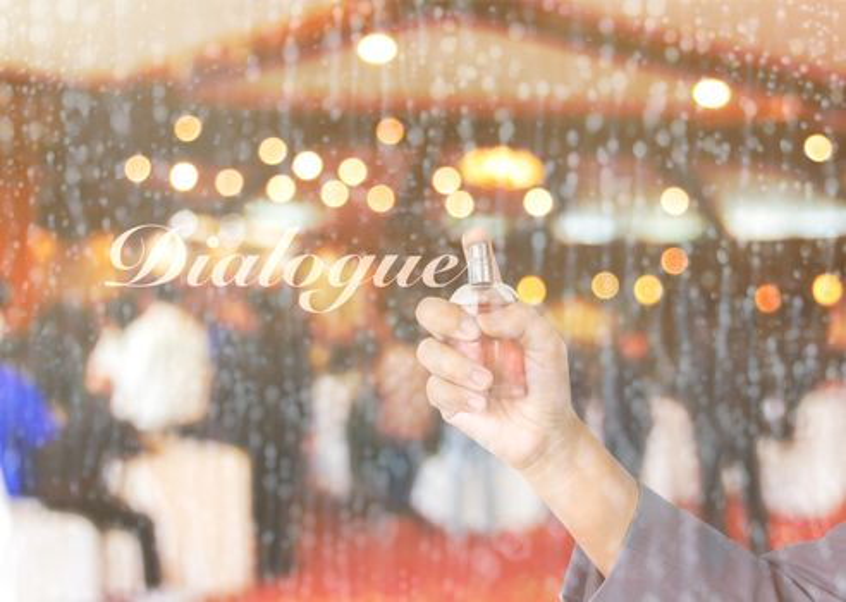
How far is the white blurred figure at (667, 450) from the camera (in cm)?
274.8
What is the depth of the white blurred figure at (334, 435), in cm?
286.3
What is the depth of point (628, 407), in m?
2.84
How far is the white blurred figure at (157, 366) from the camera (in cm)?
278.3
